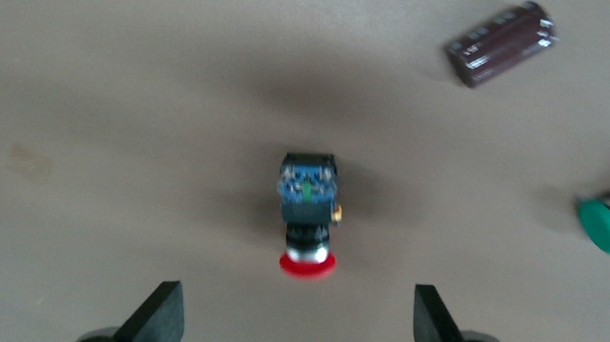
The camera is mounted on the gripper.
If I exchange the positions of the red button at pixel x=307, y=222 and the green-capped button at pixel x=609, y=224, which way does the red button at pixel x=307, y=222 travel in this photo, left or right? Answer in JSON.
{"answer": "right"}

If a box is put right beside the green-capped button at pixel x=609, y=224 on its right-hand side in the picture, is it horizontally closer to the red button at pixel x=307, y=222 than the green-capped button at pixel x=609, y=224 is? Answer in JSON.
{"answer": "no"}

